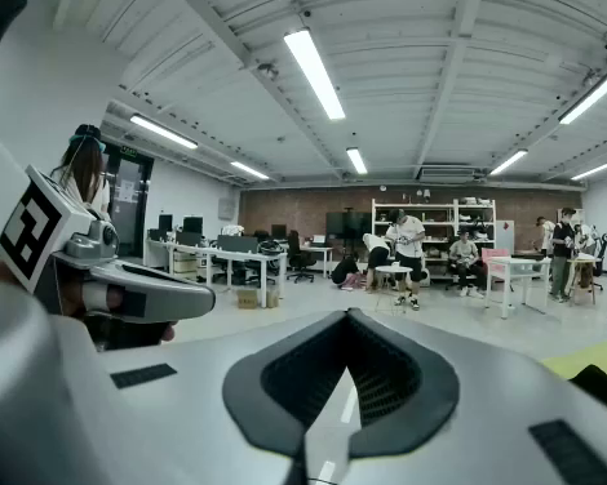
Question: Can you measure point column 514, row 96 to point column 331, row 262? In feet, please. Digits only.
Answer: 15.7

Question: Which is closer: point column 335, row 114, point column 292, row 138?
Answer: point column 335, row 114

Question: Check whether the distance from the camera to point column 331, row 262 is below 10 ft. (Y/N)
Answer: N

